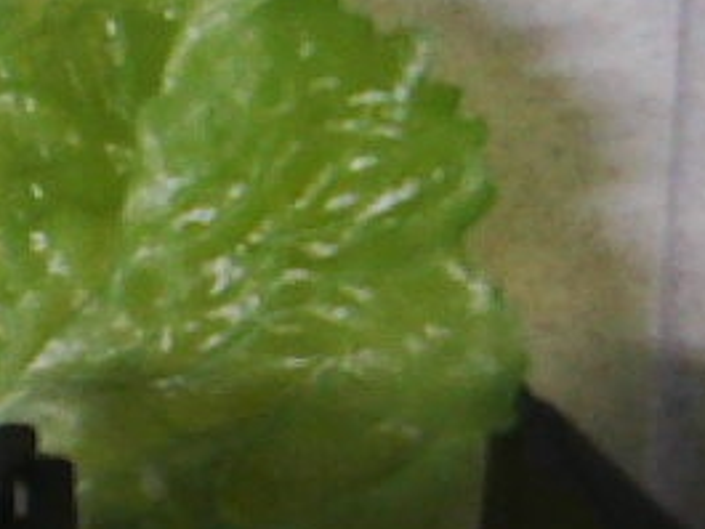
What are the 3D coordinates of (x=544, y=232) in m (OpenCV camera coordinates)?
(0.020, -0.003, 0.139)

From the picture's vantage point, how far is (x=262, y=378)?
0.128 metres

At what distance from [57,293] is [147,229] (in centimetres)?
1.9

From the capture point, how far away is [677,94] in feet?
0.442

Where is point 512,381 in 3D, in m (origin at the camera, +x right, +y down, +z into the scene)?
(0.014, 0.010, 0.119)

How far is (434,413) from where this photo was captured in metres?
0.121

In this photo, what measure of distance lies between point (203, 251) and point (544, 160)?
0.038 metres

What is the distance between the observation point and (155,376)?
0.439ft

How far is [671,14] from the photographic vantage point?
0.136 meters

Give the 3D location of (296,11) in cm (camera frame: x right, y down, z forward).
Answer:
(-0.6, -2.6, 13.1)

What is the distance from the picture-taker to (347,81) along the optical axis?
128 mm

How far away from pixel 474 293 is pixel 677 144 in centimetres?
2.9

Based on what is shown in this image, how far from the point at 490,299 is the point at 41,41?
0.071m

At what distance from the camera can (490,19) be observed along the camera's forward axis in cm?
14.7

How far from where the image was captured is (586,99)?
140mm

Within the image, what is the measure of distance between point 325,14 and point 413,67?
0.011m

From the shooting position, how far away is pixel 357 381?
0.124 metres

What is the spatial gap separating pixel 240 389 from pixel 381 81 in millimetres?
33
